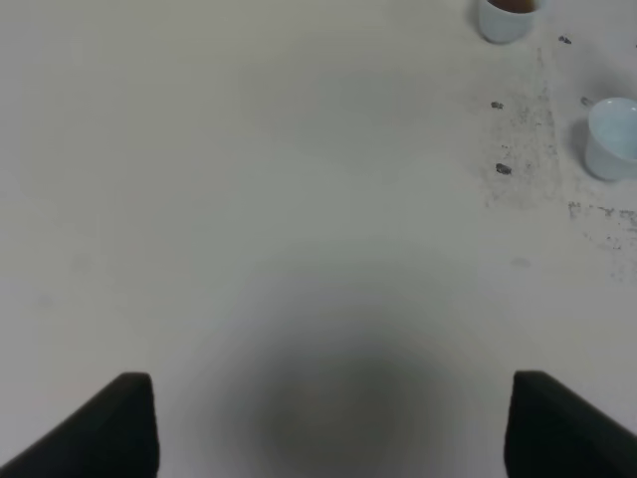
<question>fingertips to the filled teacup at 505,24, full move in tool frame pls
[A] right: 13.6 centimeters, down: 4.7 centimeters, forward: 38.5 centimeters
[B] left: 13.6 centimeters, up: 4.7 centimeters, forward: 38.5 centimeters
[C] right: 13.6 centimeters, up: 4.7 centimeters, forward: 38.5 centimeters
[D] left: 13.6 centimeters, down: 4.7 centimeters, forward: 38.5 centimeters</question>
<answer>C</answer>
